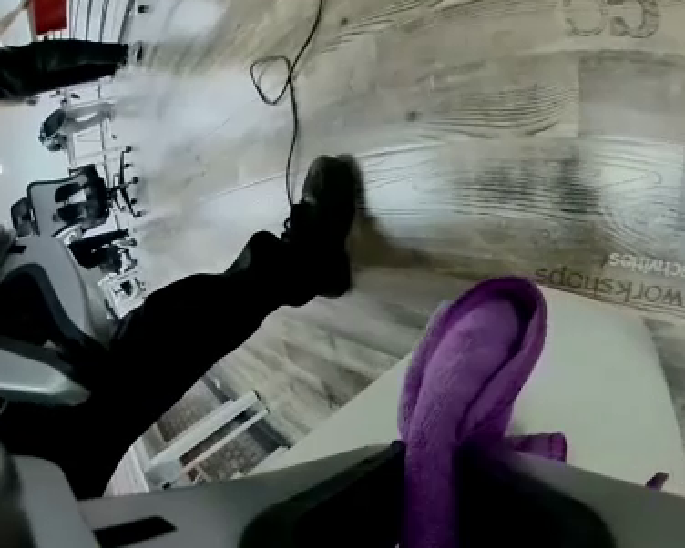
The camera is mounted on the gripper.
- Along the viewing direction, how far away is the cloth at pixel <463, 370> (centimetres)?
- 8.9 centimetres
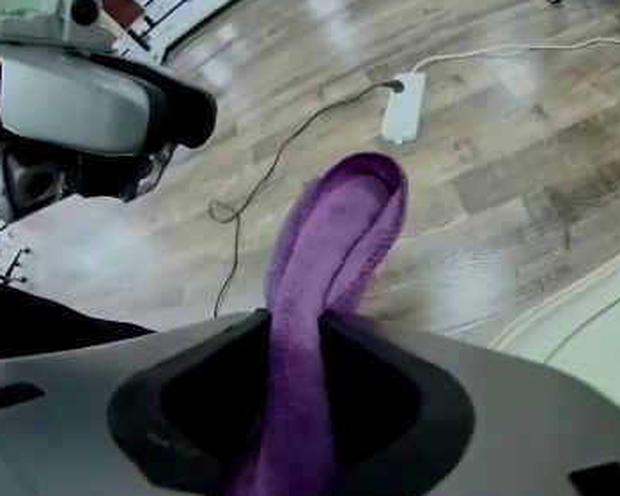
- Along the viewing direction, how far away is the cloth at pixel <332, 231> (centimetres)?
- 10.9 centimetres
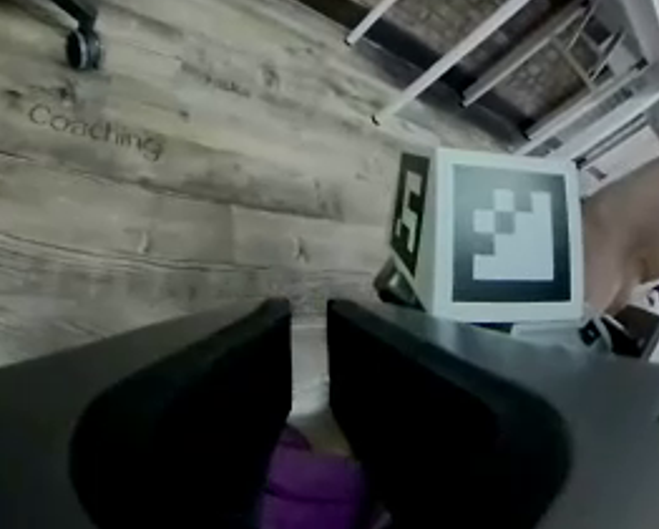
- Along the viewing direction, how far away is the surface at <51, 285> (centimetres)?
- 40.2 centimetres
